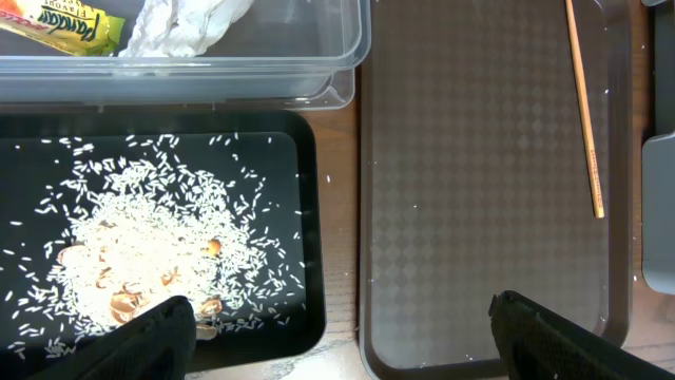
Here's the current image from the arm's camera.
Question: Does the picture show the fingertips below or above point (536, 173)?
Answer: below

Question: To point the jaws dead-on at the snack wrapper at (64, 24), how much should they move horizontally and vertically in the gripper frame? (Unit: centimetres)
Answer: 19.7 centimetres left, 7.2 centimetres up

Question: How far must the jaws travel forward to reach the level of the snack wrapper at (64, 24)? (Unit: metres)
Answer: 0.200 metres

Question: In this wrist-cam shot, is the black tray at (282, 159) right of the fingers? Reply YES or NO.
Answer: NO

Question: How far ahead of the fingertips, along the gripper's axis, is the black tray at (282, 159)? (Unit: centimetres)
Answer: 20.5 centimetres

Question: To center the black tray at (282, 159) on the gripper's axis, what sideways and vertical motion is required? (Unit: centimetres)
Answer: 4.9 centimetres left, 3.4 centimetres down

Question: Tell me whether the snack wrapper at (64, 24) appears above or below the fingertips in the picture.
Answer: above

